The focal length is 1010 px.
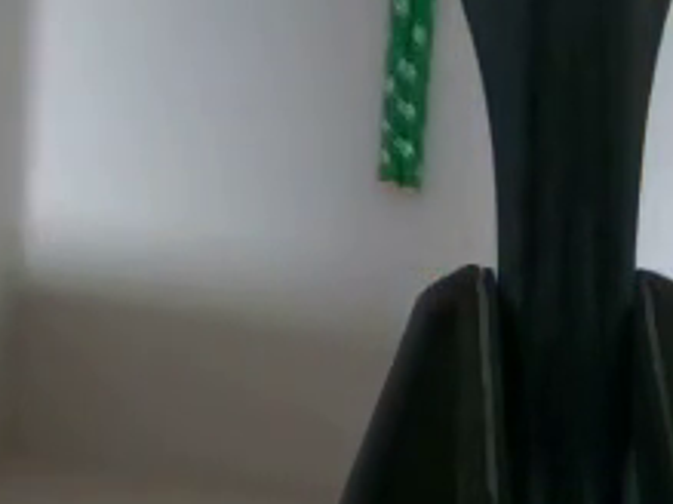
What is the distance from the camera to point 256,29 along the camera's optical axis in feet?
1.14

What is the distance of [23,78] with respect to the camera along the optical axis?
0.36 metres

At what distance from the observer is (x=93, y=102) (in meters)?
0.36

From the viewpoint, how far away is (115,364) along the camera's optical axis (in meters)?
0.39

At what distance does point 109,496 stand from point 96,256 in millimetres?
86

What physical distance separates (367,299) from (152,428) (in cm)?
10.0

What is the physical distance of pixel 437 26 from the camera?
333mm

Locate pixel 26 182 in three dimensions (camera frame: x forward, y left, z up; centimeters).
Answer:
(37.0, 10.6, 2.3)

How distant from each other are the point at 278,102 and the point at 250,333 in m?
0.08

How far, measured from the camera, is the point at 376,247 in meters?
0.36

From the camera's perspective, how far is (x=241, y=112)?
0.36 m

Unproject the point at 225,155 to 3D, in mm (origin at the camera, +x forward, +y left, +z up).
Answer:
(361, 37, 33)

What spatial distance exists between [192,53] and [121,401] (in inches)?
5.24

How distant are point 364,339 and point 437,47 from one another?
107 mm

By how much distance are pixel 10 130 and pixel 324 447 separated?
0.16 m

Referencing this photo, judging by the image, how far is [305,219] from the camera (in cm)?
36.1

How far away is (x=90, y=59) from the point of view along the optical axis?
359 mm

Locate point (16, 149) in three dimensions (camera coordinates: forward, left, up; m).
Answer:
(0.361, 0.106, 0.034)
